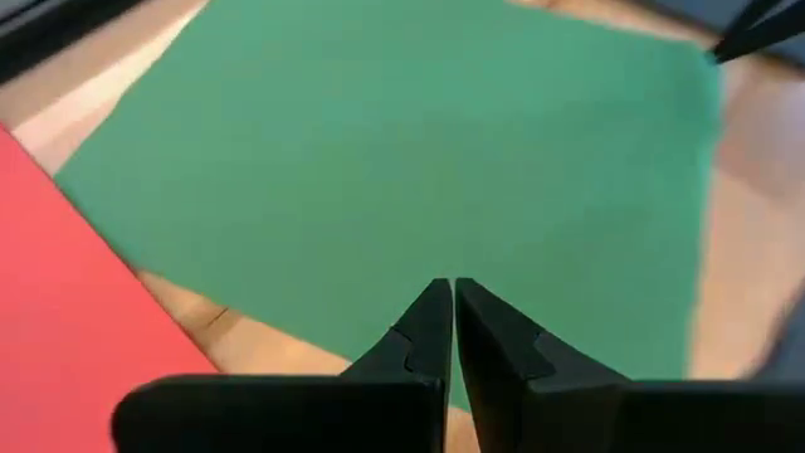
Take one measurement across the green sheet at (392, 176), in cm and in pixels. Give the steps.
Actual size ≈ 32.5 cm
Endpoints: (74, 156), (704, 197)
Size in the image = √((704 − 74)² + (197 − 156)²) = 631 px
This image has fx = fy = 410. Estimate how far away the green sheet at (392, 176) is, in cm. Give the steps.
Depth = focal length × actual size ÷ size in the image = 410 × 32.5 ÷ 631 = 21.1 cm
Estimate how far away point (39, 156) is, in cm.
20.8
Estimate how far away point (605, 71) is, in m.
0.240
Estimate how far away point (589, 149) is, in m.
0.217
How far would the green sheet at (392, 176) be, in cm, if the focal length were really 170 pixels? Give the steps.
Depth = focal length × actual size ÷ size in the image = 170 × 32.5 ÷ 631 = 8.8 cm
